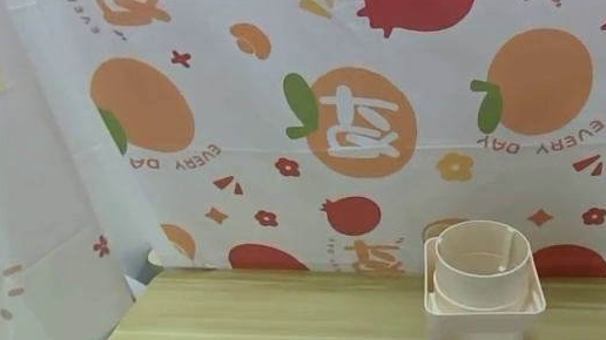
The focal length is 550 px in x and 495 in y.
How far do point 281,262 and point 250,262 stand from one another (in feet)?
0.150

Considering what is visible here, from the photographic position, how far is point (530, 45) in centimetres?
51.3

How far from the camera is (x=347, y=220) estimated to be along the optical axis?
718 millimetres

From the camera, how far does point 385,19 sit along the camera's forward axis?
53.2 centimetres

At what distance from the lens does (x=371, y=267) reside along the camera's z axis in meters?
0.774

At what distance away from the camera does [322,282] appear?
2.553 feet

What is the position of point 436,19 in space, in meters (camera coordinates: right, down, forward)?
(0.126, -0.160, 0.517)

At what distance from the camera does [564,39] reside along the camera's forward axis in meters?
0.502

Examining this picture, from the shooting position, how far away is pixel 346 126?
62.4 cm

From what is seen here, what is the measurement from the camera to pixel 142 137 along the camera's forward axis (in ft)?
2.301

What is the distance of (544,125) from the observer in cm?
56.5

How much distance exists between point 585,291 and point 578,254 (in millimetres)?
61

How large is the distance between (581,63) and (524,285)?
0.253 meters

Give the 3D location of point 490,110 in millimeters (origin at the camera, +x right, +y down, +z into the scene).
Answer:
(198, -71, 568)

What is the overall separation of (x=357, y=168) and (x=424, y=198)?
9.4 centimetres

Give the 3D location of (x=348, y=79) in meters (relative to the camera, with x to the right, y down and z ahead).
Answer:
(0.048, -0.106, 0.587)

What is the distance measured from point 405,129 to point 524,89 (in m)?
0.139
